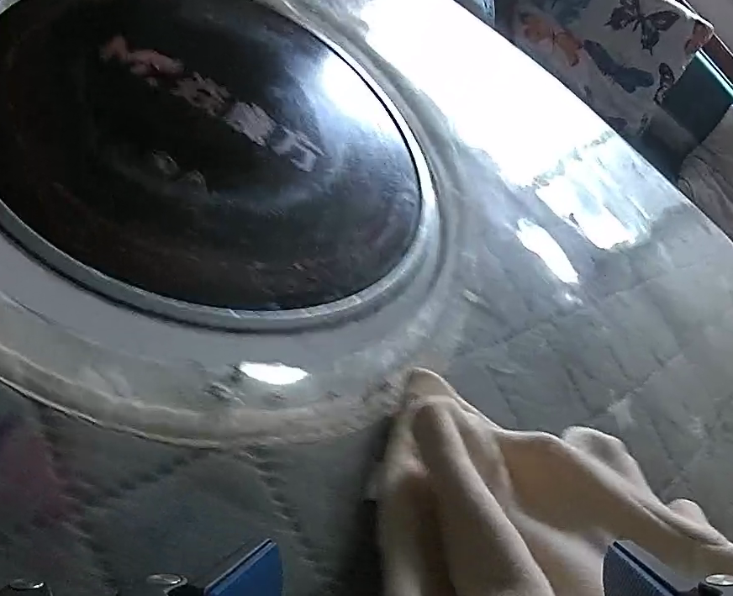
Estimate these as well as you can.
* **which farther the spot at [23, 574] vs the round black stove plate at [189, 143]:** round black stove plate at [189, 143]
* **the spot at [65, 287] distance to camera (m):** 0.170
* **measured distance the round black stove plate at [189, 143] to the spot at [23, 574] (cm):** 16.7
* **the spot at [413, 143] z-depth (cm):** 32.2
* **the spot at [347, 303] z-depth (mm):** 225
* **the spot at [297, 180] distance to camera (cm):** 25.5
